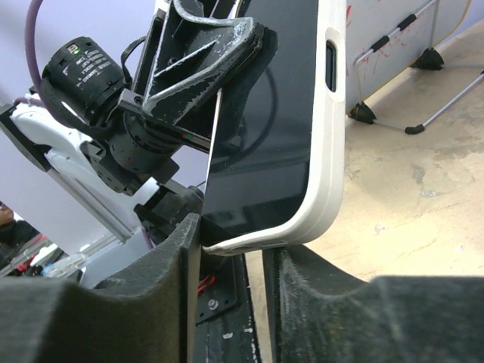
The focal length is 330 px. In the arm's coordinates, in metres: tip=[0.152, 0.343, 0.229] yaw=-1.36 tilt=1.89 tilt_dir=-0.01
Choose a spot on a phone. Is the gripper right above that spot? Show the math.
Phone: at (265, 114)
Where the gripper would land: below the image
Offset right in the image ≈ 0.040 m
Offset up in the image ≈ -0.006 m, after correcting for the viewing angle (in raw pixels, the point is above the landing spot)
Image right, in the arm's axes = (cos(yaw), sin(yaw)) = (cos(-1.36), sin(-1.36)) = (0.209, -0.978)
Image up, in the arm's axes = (-sin(yaw), cos(yaw)) = (0.978, 0.209)
Move = offset right · image right + offset up · image up = 0.040 · (0.209, -0.978) + (-0.006) · (0.978, 0.209) = (0.002, -0.040) m
Goal = tip + move = (0.152, 0.343) + (0.002, -0.040) = (0.154, 0.303) m
Length of the move = √(0.002² + (-0.040)²) = 0.040 m
Lined up (within 0.02 m)? 0.040 ≥ 0.02, so no
